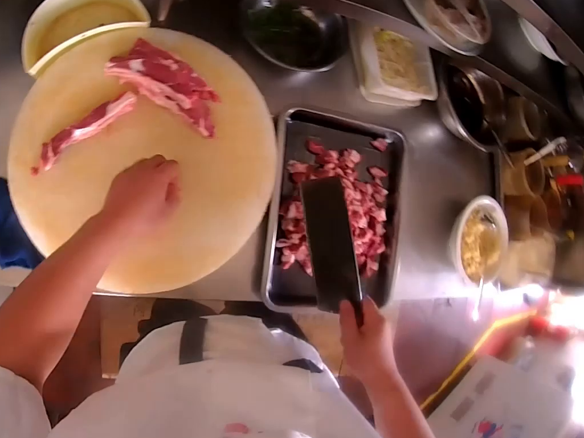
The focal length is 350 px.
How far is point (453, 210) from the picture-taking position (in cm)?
87.0

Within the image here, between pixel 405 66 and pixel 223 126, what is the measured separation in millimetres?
488

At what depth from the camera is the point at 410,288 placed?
0.76 metres

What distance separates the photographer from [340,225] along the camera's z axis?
49.1cm

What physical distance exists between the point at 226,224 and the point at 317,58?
1.258 ft

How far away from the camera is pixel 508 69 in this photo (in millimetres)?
702

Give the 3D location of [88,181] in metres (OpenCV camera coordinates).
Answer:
(-0.322, -0.064, 0.490)

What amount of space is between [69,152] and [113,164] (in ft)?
0.26

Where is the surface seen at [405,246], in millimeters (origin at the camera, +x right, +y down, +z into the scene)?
(256, 58, 752)

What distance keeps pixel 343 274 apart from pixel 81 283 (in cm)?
35.3

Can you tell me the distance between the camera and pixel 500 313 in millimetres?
2254

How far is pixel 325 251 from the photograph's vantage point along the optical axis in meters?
0.52

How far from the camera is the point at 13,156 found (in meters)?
0.44

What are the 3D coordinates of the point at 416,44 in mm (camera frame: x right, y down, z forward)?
(320, -411, 731)

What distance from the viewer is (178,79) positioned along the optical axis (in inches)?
20.34

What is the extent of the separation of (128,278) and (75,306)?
0.20 meters

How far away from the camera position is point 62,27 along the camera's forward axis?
50.9 centimetres

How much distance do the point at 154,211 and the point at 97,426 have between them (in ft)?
0.97
